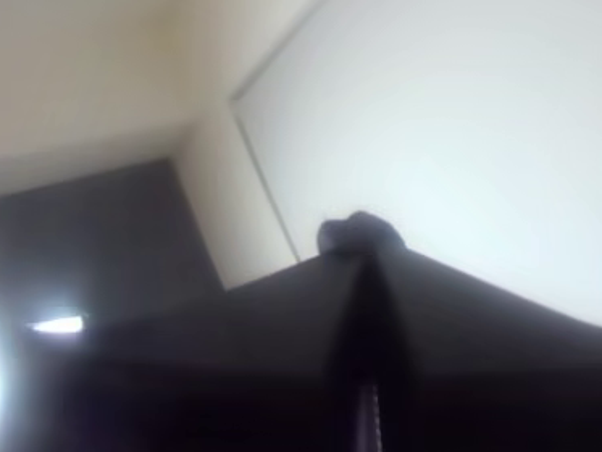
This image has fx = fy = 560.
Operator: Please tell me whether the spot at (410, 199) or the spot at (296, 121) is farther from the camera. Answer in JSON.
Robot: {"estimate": "spot at (296, 121)"}
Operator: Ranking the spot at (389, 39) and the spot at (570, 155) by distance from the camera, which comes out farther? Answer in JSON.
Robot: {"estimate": "spot at (389, 39)"}
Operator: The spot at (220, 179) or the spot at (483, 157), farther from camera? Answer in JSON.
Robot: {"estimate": "spot at (220, 179)"}
